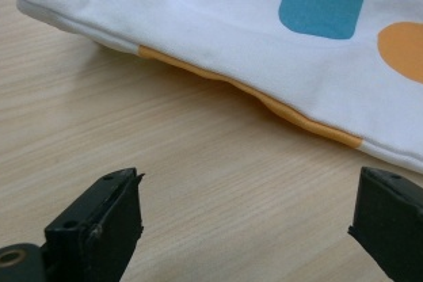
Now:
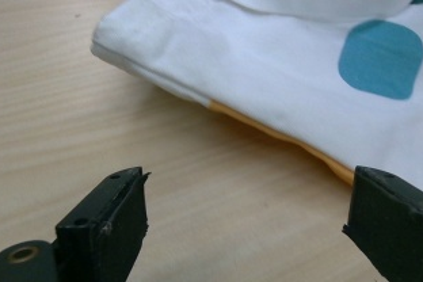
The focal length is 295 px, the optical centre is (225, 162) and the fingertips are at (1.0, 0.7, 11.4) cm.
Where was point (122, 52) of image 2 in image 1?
[46, 4]
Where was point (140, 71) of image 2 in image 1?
[67, 23]
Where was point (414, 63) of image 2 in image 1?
[356, 4]
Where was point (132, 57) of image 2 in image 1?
[56, 9]
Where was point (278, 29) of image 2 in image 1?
out of view
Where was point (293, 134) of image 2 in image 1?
[222, 72]
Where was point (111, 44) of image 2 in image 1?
out of view
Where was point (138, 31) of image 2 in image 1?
out of view
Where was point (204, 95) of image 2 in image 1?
[131, 41]
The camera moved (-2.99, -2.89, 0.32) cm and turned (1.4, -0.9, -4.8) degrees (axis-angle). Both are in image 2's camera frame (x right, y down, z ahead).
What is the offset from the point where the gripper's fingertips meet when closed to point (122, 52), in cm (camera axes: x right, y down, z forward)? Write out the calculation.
In image 1: (46, 4)
Lens distortion: small
Corrected for the turn = (46, 4) rotated by (-1.4, 0.9, 4.8) degrees = (68, 1)
Shift in x = 68 - 122 = -54 px
Pixels from centre = 68 - 225 = -157 px
Depth = (focal length * move right - pixels from centre * move ahead) / shift = (295 * (-2.99) - (-157) * 0.32) / (-54) = (-882.05 - (-50.24)) / (-54) = -831.81 / (-54) = 15.4 cm
Right of the camera = (x - centre x) * depth / focal length = (122 - 225) * 15.4 / 295 = -5.4 cm
Down from the camera = (y - centre y) * depth / focal length = (52 - 162) * 15.4 / 295 = -5.7 cm
From the fingertips = (right, down, depth) - fingertips = (-5.4, -5.7, 15.4) - (1.0, 0.7, 11.4) = (-6.4, -6.4, 4.0) cm
Between the fingers? no
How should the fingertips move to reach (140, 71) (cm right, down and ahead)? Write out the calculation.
In image 1: (67, 23)
Lens distortion: small
Corrected for the turn = (67, 23) rotated by (-1.4, 0.9, 4.8) degrees = (86, 21)
Shift in x = 86 - 140 = -54 px
Pixels from centre = 86 - 225 = -139 px
Depth = (focal length * move right - pixels from centre * move ahead) / shift = (295 * (-2.99) - (-139) * 0.32) / (-54) = (-882.05 - (-44.48)) / (-54) = -837.57 / (-54) = 15.5 cm
Right of the camera = (x - centre x) * depth / focal length = (140 - 225) * 15.5 / 295 = -4.5 cm
Down from the camera = (y - centre y) * depth / focal length = (71 - 162) * 15.5 / 295 = -4.8 cm
From the fingertips = (right, down, depth) - fingertips = (-4.5, -4.8, 15.5) - (1.0, 0.7, 11.4) = (-5.5, -5.5, 4.1) cm
Between the fingers? no
